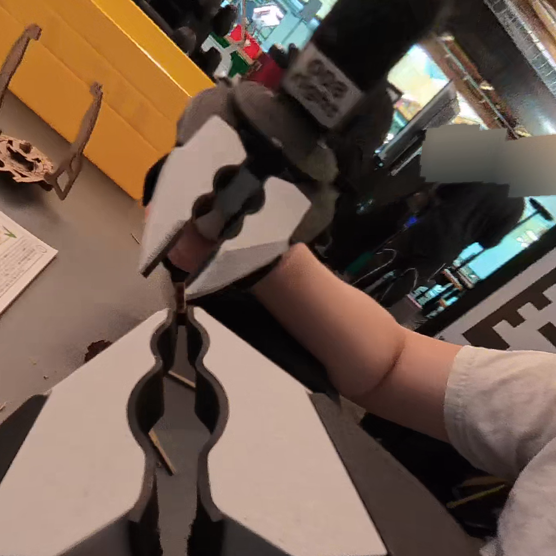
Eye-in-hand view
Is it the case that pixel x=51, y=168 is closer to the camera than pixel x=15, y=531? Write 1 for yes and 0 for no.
0

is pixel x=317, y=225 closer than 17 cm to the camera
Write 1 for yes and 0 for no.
0

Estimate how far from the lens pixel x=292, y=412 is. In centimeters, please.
9.0 cm

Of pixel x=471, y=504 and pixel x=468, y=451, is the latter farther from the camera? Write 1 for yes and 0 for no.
0

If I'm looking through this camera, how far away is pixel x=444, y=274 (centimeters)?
473.4 cm

